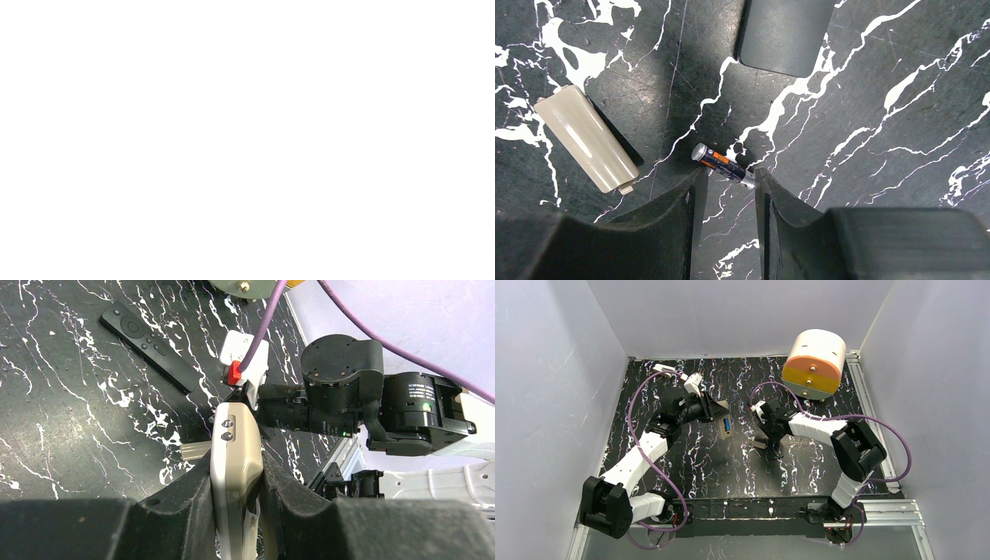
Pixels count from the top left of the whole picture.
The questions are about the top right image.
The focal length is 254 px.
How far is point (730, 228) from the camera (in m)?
0.179
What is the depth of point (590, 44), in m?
0.115
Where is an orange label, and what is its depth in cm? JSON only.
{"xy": [723, 165], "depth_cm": 14.8}
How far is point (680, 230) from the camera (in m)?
0.089
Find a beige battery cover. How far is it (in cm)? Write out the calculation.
Pixel: (585, 139)
Edge pixels: (553, 94), (631, 189)
Span in the image = sqrt((631 - 553)^2 + (189 - 94)^2) = 123 px
Real span: about 6.1 cm
Depth = focal length * real span / span in the image = 254 * 6.1 / 123 = 12.6 cm
